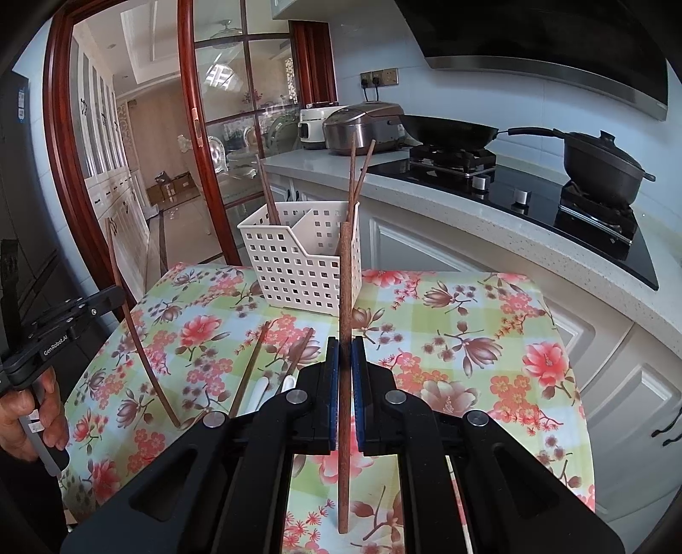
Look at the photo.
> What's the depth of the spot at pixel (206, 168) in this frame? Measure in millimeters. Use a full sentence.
The spot at pixel (206, 168) has a depth from the camera of 1134 millimeters.
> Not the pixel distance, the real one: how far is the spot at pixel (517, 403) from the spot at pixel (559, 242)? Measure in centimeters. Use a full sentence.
distance from the spot at pixel (517, 403) to the spot at pixel (559, 242) is roughly 27.5 centimeters
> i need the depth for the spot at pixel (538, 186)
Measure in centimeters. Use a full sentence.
The spot at pixel (538, 186) lies at roughly 55.1 centimeters from the camera.
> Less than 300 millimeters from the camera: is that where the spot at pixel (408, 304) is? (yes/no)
No.
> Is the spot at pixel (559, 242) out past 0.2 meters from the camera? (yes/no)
Yes.
